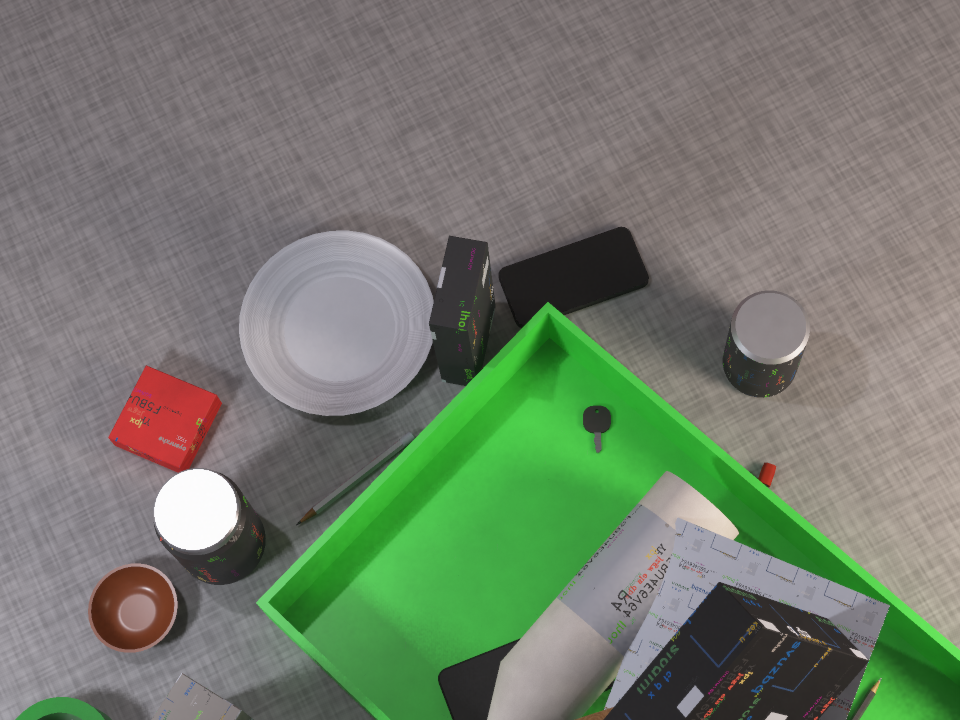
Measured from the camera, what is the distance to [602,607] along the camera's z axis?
5.229ft

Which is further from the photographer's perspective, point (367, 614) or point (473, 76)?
point (473, 76)

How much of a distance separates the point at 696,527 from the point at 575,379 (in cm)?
24.7

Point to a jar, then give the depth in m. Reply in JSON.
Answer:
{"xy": [209, 526], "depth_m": 1.613}

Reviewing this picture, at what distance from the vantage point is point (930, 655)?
5.418ft

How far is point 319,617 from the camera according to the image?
1.712 meters

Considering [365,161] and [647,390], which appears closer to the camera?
[647,390]

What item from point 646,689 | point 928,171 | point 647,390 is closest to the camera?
point 646,689

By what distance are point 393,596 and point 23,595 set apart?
1.189ft

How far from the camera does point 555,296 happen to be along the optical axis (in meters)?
1.802

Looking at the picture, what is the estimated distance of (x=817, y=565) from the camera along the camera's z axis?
170.2 centimetres

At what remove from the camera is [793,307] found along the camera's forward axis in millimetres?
1677

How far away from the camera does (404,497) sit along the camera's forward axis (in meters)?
1.747

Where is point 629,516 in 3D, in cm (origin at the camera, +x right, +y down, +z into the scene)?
(13.7, 14.4, 163.5)

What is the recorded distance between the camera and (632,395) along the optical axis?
5.671 ft

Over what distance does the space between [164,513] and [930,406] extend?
747 millimetres

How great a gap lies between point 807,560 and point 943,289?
1.035ft

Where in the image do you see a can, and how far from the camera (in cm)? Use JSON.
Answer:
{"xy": [765, 343], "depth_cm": 166.7}

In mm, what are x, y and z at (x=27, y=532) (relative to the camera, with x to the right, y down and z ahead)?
(-446, 170, 1759)
